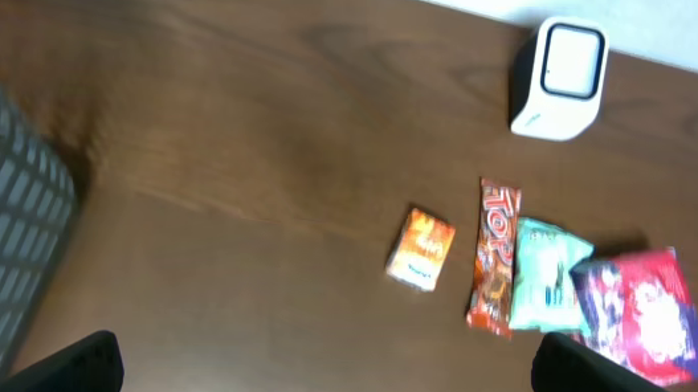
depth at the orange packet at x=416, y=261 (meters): 0.464
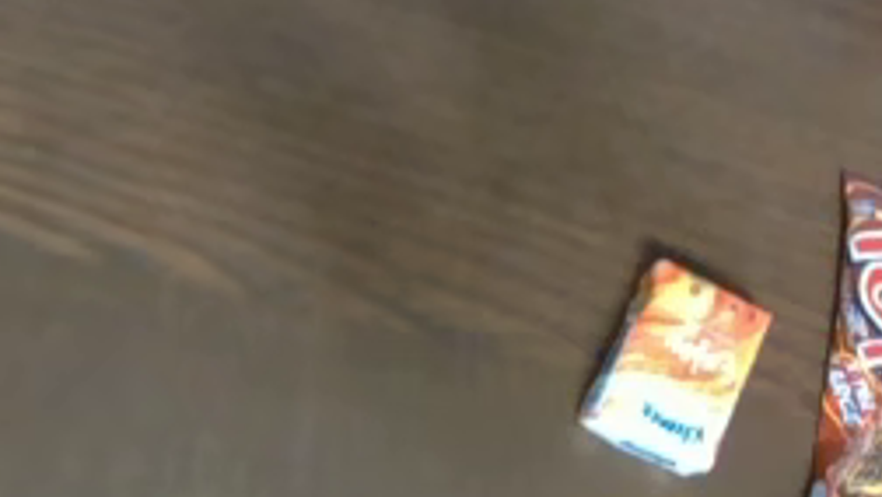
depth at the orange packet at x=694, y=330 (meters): 0.461
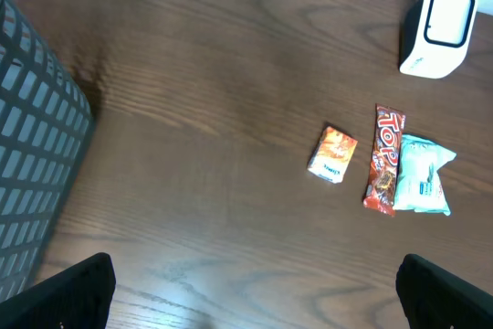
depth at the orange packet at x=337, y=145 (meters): 0.460
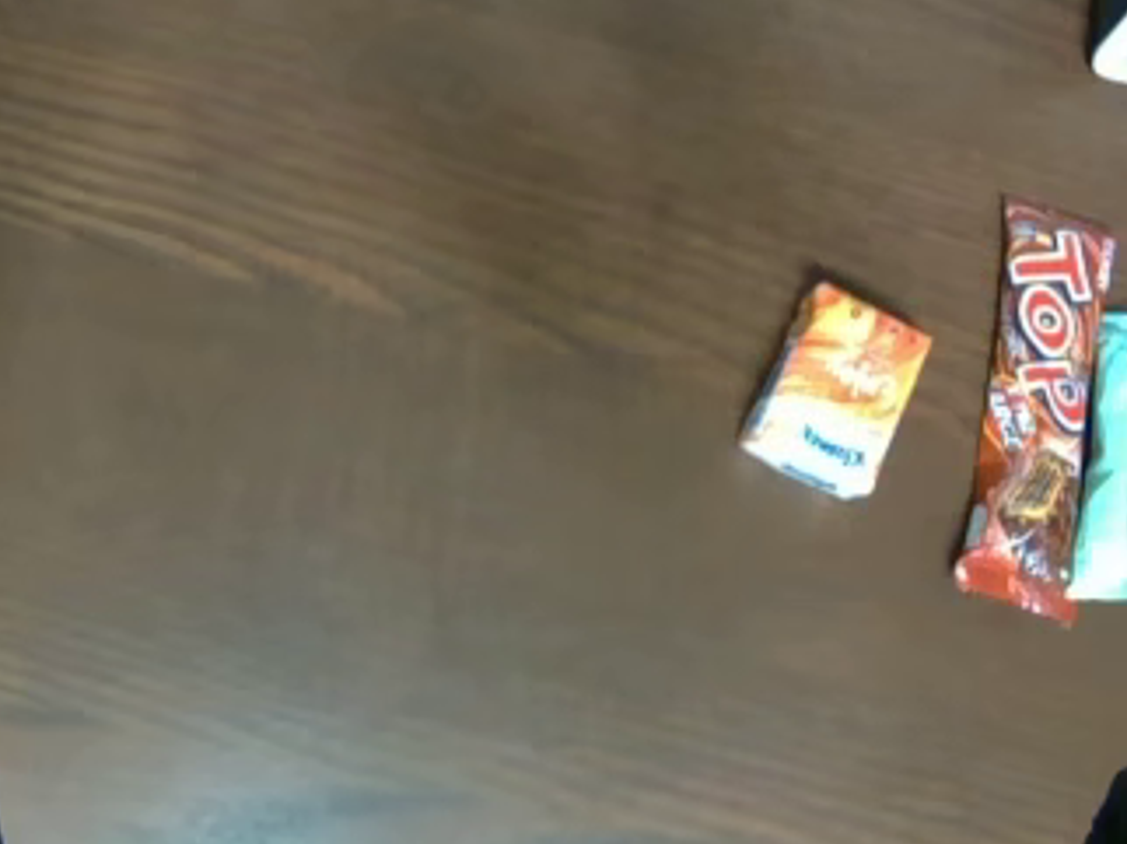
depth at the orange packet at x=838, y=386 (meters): 0.459
